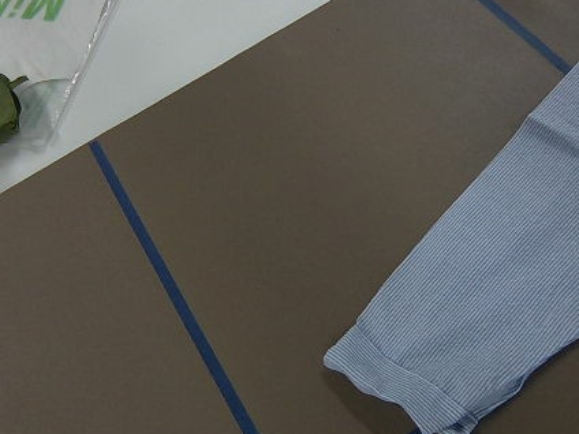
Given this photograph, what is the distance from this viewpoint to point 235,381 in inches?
19.57

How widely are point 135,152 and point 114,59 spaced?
0.266m

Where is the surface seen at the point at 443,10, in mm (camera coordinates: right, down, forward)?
(153, -207, 627)

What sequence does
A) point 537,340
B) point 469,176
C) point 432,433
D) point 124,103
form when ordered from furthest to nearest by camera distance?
1. point 124,103
2. point 469,176
3. point 537,340
4. point 432,433

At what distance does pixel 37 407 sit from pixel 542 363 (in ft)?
1.294

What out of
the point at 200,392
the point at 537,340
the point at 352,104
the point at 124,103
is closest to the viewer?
the point at 537,340

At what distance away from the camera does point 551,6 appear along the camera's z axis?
603mm

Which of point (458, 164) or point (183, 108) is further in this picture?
point (183, 108)

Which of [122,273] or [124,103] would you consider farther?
[124,103]

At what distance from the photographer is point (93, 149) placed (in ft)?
2.075

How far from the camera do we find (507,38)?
59.6cm

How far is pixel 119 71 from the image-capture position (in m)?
0.821

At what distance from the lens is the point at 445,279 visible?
49.8 centimetres

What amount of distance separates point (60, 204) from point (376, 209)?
29.6 centimetres

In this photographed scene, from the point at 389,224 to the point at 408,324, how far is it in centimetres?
8.9

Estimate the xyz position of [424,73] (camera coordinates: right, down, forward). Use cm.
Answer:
(12.8, -13.7, 59.7)

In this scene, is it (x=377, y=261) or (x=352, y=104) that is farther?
(x=352, y=104)

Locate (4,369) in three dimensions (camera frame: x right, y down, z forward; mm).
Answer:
(-236, 127, 542)

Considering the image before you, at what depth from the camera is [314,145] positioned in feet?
1.915

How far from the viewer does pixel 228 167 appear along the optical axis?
592 millimetres

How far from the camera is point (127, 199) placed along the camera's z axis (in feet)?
1.960

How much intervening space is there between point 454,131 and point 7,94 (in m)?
0.529
